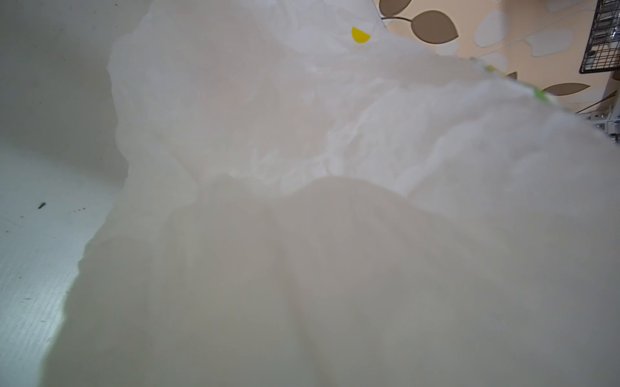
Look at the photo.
Between the surface at (490, 24) and the surface at (71, 122), what's the distance?
A. 19 centimetres
B. 37 centimetres
C. 147 centimetres
D. 74 centimetres

D

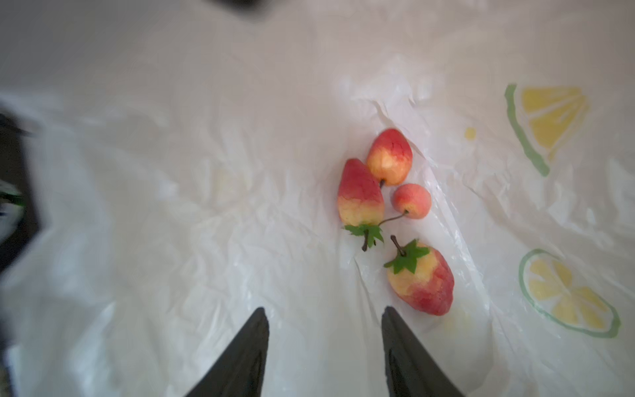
Between the surface at (486, 259) and the surface at (274, 374), what's the distance?
A. 25 centimetres
B. 37 centimetres

A

